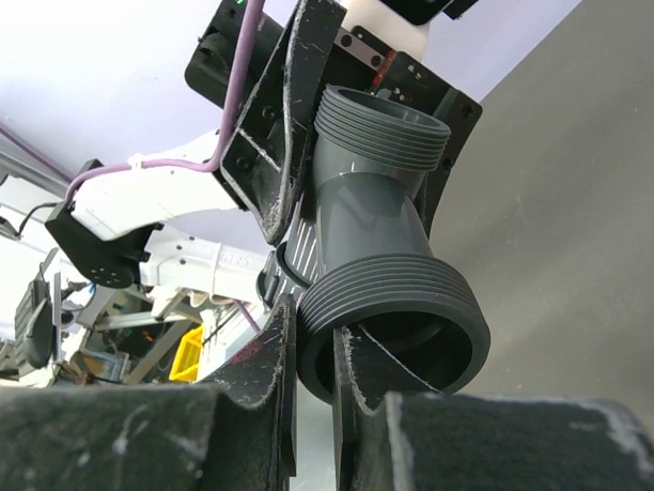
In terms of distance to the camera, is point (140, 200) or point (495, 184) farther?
point (495, 184)

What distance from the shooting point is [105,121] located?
702mm

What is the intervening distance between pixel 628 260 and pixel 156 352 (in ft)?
11.503

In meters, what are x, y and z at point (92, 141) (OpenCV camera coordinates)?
(-0.405, -0.179, 0.721)

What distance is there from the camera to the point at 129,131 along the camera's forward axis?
2.350ft

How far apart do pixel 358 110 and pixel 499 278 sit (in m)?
0.396

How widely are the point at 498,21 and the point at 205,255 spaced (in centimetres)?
58.0

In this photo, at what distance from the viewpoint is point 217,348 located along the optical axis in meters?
1.025

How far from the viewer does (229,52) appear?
0.268 meters

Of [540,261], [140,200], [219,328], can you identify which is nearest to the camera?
[140,200]

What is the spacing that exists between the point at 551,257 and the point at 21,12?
77.3cm

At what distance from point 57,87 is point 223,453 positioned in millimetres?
800

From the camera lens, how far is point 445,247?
58.9 cm

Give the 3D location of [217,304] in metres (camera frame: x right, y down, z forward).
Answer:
(-0.291, 0.156, 1.115)

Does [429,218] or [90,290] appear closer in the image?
[429,218]

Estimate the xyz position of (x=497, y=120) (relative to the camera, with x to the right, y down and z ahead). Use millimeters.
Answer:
(259, -190, 632)

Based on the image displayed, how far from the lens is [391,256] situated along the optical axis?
12.6cm

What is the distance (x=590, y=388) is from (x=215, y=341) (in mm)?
864

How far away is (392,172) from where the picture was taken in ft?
0.550

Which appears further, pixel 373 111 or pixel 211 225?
pixel 211 225

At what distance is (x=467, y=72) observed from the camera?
2.315 ft

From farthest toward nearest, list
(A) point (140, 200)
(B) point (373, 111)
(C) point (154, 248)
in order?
(C) point (154, 248), (A) point (140, 200), (B) point (373, 111)

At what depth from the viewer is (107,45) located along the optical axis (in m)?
0.629
